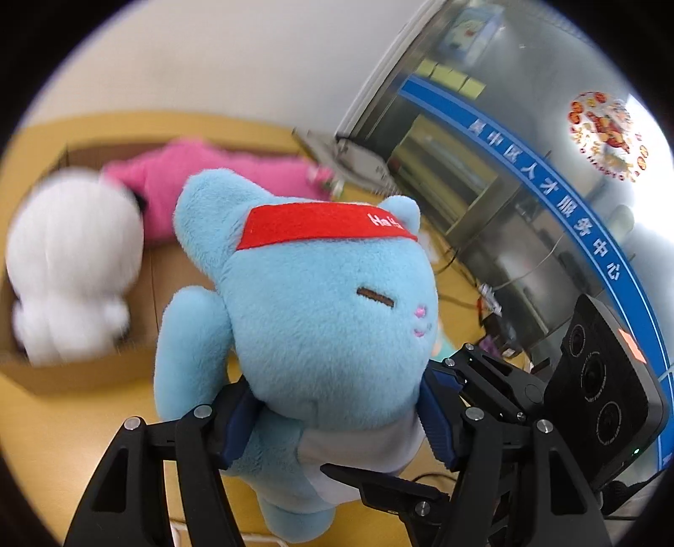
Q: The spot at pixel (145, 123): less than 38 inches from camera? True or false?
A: True.
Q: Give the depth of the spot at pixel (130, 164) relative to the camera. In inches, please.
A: About 9.6 inches.
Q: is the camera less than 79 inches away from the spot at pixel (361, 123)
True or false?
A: True.
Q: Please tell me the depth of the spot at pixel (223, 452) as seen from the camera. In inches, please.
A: About 2.5 inches.
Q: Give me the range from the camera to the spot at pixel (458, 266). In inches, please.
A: About 28.0 inches.
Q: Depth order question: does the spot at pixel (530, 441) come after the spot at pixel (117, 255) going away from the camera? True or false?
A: False.
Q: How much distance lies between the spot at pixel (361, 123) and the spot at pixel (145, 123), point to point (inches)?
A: About 33.2 inches.
